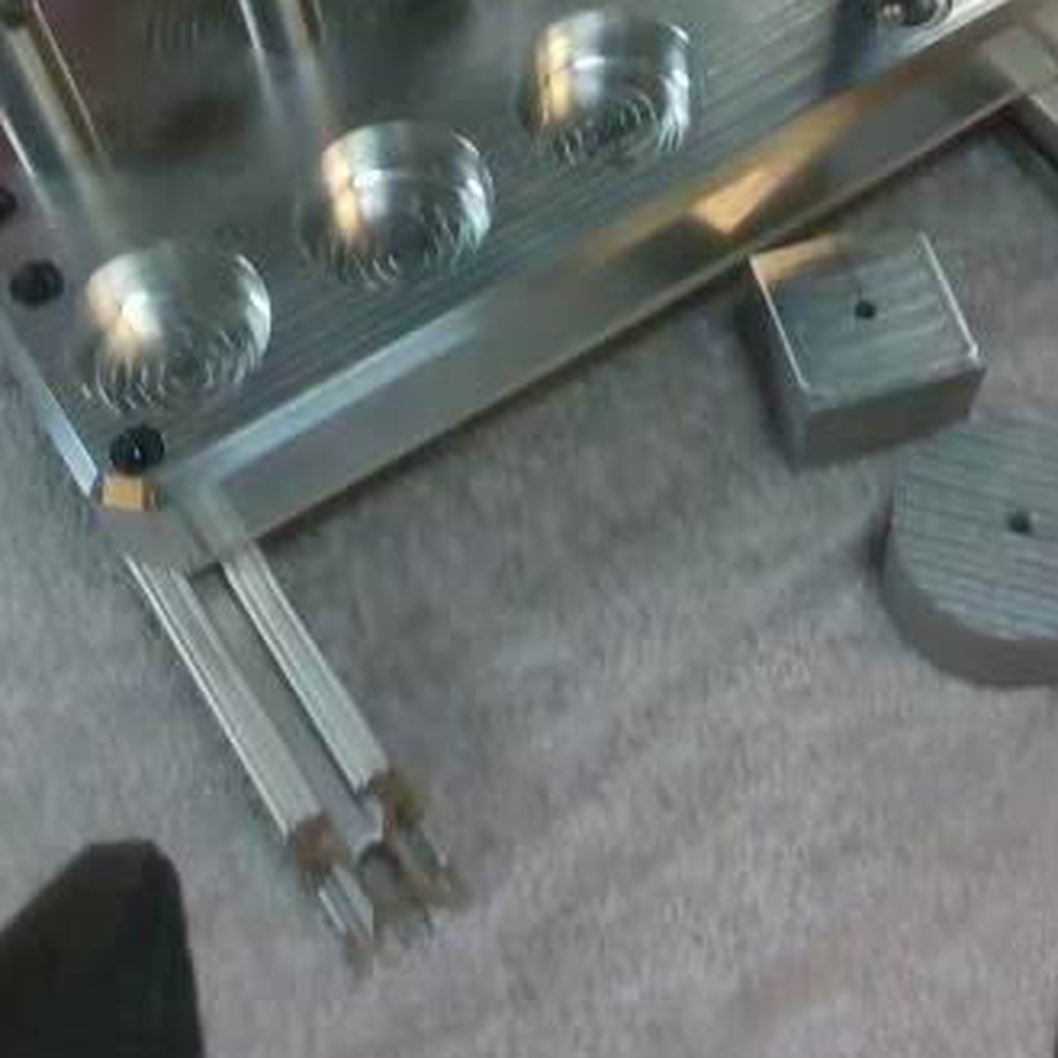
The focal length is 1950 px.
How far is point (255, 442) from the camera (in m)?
0.375
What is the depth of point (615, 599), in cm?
41.1
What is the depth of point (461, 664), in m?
0.406
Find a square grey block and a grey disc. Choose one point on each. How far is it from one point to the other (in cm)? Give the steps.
Square grey block: pixel (869, 361), depth ≈ 40.3 cm
Grey disc: pixel (1021, 522), depth ≈ 38.6 cm
Gap across the image ≈ 4.1 cm
Depth gap = 40.3 − 38.6 = 1.7 cm
Straight-line distance = √(gap across the image² + depth gap²) = √(4.1² + 1.7²) = 4.4 cm
